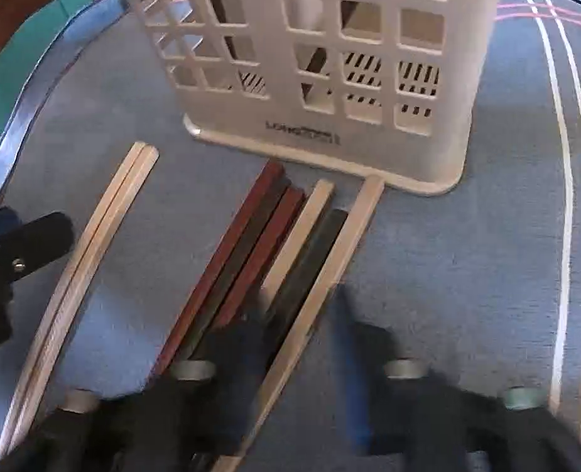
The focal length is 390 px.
From where the picture was taken, the spot at pixel (571,168) is about 6 inches away.
Of the spot at pixel (232,299) and the spot at pixel (458,393), the camera is farther from the spot at pixel (232,299).
Of the spot at pixel (218,323) and the spot at pixel (380,420), the one with the larger depth is the spot at pixel (218,323).
Looking through the camera, the spot at pixel (458,309) is about 5 inches away.
Looking through the camera, the spot at pixel (313,325) is about 5 inches away.
The direct distance between the spot at pixel (218,323) and the spot at pixel (380,420) works out to 3 inches.
Straight-line distance, the spot at pixel (232,299) to the spot at pixel (571,168): 6 inches.
